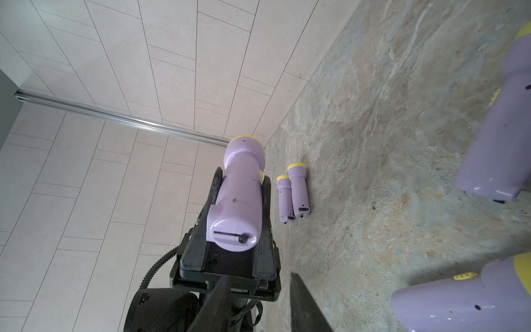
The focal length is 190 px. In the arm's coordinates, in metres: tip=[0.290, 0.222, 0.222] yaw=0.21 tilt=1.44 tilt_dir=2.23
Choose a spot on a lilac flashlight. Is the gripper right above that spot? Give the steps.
Lilac flashlight: at (235, 215)
Where the gripper would land: (521, 300)
Gap right in the image ≈ -0.022 m
Gap up in the image ≈ 0.044 m
Image right, in the arm's axes = (cos(yaw), sin(yaw)) = (cos(0.21), sin(0.21)) = (0.978, 0.208)
Image up, in the arm's axes = (-sin(yaw), cos(yaw)) = (-0.208, 0.978)
Move = gap right × image right + gap up × image up = -0.022 × (0.978, 0.208) + 0.044 × (-0.208, 0.978) = (-0.031, 0.038) m
Goal = tip + move = (0.290, 0.222) + (-0.031, 0.038) = (0.259, 0.260) m
Length of the move = √((-0.031)² + 0.038²) = 0.049 m
Lined up (within 0.02 m)? 0.049 ≥ 0.02, so no
